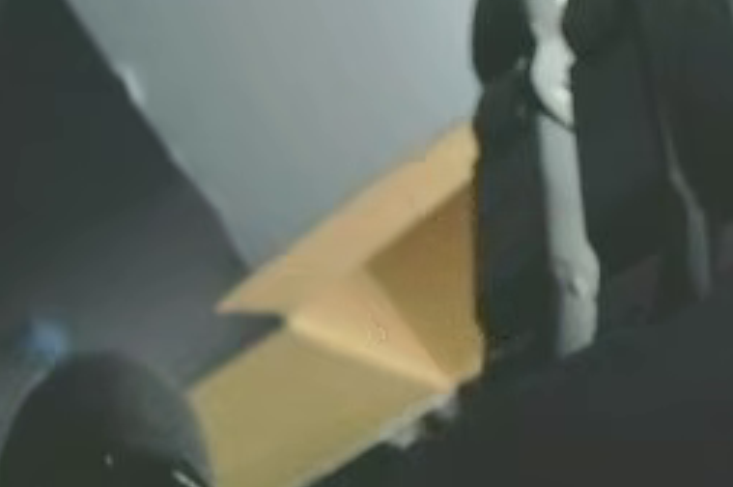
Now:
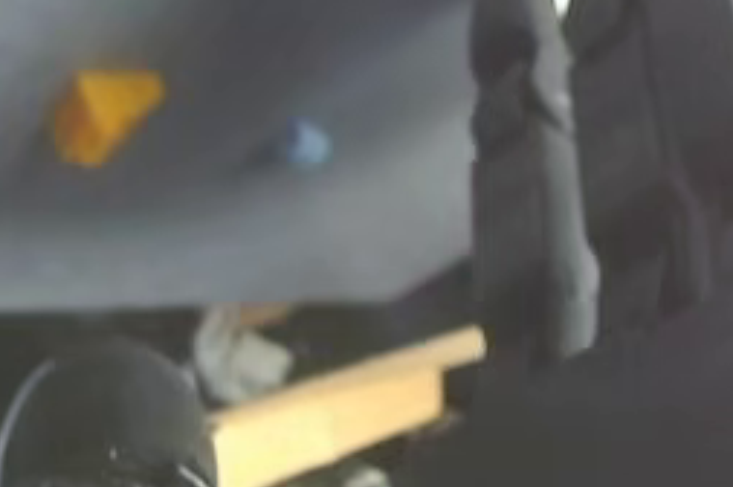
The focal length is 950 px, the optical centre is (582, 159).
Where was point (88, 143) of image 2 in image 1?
out of view
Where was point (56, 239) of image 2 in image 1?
out of view
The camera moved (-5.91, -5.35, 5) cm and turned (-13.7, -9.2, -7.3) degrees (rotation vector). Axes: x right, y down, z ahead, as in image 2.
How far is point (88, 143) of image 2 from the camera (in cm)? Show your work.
Match in image 1: out of view, so can't triangulate
Depth by eye: about 35.2 cm
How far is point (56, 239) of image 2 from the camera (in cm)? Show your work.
Match in image 1: out of view, so can't triangulate
Depth by eye: about 45.3 cm
